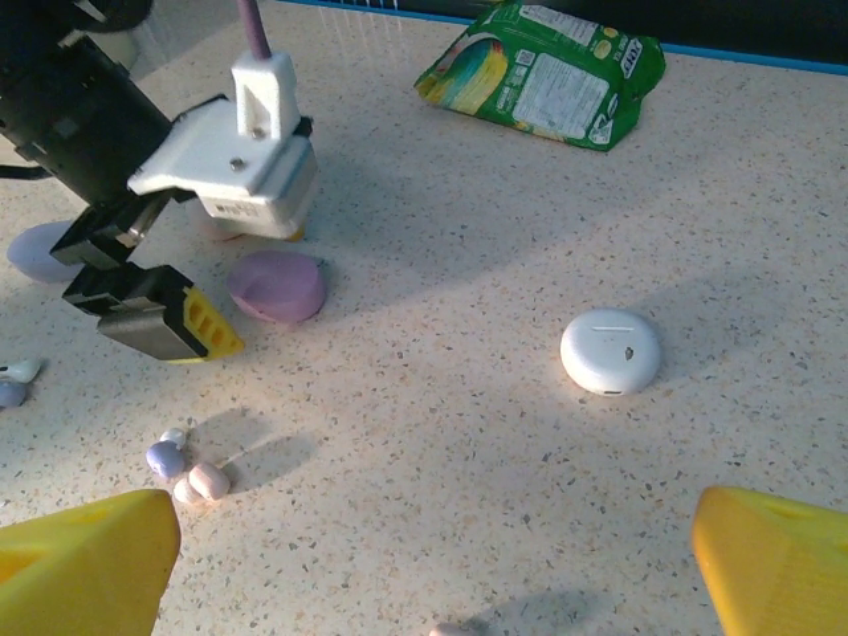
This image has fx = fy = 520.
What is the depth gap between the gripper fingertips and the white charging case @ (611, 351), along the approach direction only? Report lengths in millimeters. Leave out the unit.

159

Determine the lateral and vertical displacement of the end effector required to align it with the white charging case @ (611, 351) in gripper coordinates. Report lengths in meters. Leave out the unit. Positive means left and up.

(-0.091, -0.055)

